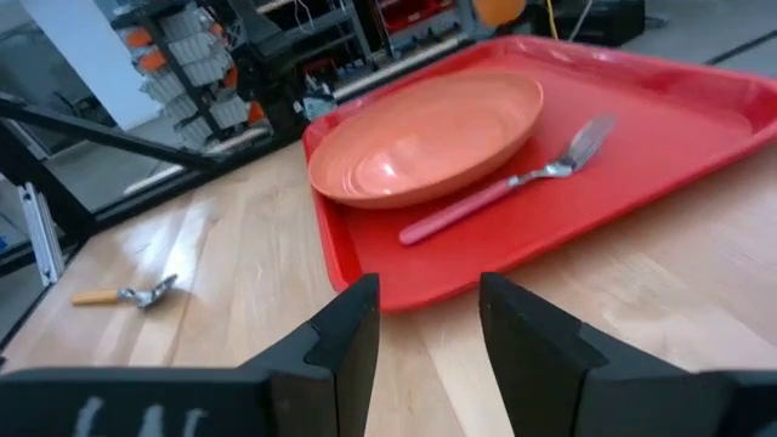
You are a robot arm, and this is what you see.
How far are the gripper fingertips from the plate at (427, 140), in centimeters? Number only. 35.2
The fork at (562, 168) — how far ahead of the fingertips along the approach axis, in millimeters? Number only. 213
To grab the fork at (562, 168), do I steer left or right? right
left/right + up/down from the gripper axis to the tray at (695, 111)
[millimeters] 237 right / 29 up
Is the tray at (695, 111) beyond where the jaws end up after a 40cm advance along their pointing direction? no
